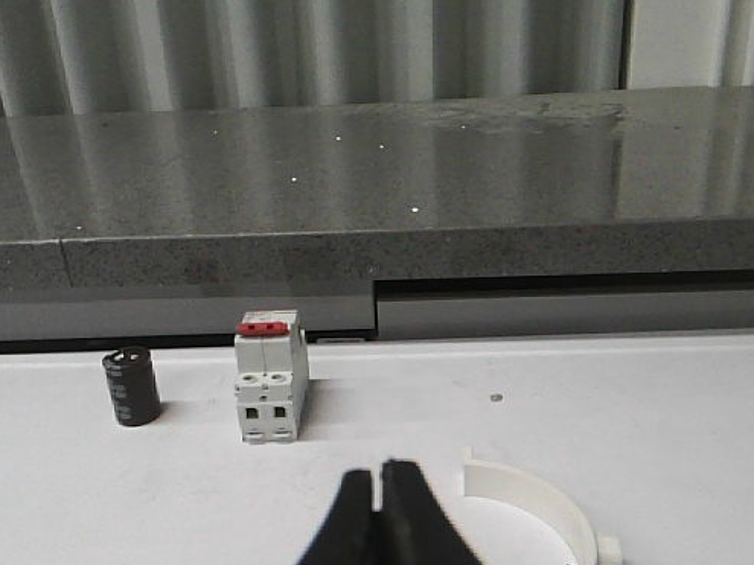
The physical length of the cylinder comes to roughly 5.2 cm.
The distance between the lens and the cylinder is 48.6 cm.
